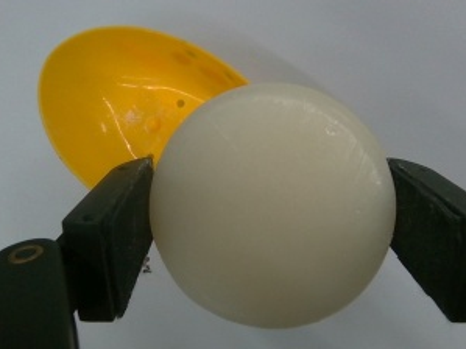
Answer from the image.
The real width of the white ball is roughly 6.3 cm.
Depth comparison of the white ball and the yellow bowl: the farther is the yellow bowl.
